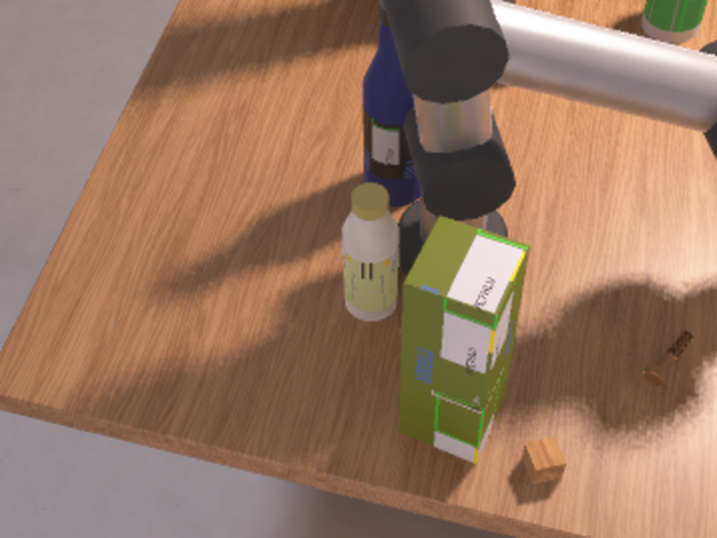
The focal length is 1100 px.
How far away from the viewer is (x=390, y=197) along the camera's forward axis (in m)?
1.073

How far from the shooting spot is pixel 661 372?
37.57 inches

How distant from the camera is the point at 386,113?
0.982m

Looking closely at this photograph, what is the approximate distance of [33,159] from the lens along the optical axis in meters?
2.271

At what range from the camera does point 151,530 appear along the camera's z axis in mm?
1775

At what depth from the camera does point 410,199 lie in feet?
3.548

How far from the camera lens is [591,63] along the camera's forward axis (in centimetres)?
83.2

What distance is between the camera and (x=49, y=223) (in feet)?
7.098

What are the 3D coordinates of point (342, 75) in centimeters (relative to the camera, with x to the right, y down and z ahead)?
(-1.7, -21.1, 119.8)

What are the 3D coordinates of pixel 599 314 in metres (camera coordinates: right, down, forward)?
(0.208, 0.038, 1.008)

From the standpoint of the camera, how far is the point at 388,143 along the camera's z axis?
1013 millimetres

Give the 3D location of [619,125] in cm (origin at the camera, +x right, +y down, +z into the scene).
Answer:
(25.9, -14.5, 114.4)

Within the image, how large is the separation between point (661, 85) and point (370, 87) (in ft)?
0.813
